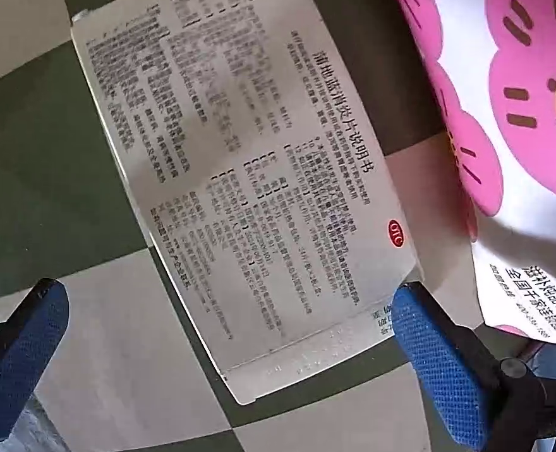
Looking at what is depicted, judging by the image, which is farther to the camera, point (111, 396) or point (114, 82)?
point (111, 396)

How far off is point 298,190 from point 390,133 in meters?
0.04

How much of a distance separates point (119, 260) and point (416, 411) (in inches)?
5.03

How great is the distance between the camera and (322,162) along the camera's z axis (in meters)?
0.11

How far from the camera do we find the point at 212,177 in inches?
4.35

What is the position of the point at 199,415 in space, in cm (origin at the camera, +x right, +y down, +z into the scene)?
(-2.6, 7.0, 12.9)

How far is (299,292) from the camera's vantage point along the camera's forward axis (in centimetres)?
11.8

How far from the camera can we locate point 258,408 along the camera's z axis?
0.13 meters

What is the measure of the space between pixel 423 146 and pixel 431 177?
0.01 metres

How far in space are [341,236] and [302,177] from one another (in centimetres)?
2.1

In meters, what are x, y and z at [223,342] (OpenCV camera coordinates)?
(-0.016, 0.037, 0.118)

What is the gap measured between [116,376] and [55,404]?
33 millimetres

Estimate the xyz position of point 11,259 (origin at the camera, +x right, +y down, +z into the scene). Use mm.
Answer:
(-92, 15, 113)

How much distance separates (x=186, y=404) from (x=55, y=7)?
0.15 meters

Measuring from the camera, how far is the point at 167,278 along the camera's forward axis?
0.395 ft

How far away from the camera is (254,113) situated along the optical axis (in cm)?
10.9

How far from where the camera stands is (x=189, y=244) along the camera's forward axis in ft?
0.37

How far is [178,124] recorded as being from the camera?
10.7 cm

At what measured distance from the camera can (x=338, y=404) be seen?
13.5cm
